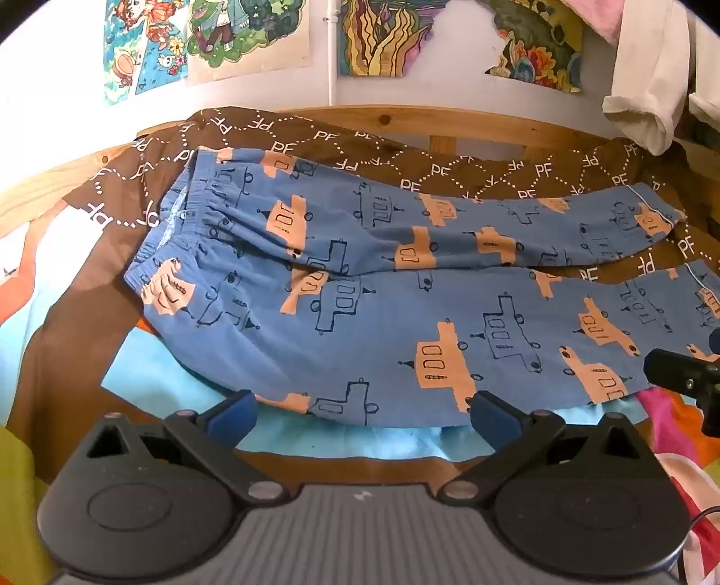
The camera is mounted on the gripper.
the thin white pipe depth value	0.528m
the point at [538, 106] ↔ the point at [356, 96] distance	0.398m
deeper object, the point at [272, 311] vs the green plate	Not in frame
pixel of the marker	No marker in view
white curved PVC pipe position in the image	No white curved PVC pipe in this image
